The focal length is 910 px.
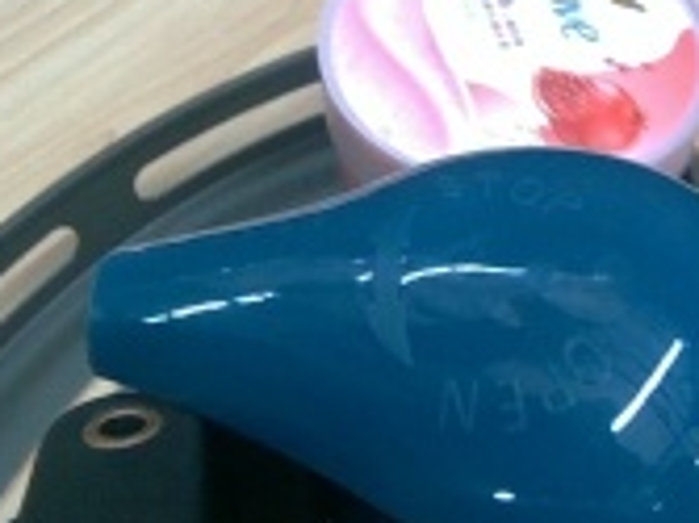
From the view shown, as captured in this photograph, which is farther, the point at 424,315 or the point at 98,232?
the point at 98,232

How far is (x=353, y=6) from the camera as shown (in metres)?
0.223

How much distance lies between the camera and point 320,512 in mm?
85

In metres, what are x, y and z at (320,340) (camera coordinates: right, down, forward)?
(-0.002, 0.006, 0.075)

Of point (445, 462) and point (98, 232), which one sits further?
point (98, 232)

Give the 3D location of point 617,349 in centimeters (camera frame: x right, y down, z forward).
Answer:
(2.2, 0.7, 7.2)

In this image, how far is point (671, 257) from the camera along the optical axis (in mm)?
76

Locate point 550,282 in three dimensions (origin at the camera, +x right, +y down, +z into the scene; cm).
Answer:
(1.7, 0.2, 7.4)

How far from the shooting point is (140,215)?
0.272 meters

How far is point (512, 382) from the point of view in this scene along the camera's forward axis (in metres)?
0.072

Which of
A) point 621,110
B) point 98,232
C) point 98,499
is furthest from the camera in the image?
point 98,232

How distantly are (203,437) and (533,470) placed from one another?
27 mm

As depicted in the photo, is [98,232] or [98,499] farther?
[98,232]

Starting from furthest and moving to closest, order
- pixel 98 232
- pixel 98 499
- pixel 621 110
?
pixel 98 232, pixel 621 110, pixel 98 499

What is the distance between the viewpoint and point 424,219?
3.09 inches

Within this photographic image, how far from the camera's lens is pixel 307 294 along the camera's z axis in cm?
7.6

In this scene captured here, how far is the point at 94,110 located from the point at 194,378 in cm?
25.2

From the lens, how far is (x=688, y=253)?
7.6 cm

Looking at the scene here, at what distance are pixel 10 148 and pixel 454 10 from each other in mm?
160

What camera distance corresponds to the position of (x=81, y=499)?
0.067 meters

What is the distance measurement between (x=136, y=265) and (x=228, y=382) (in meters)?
0.014

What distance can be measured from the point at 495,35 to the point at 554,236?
0.495 ft
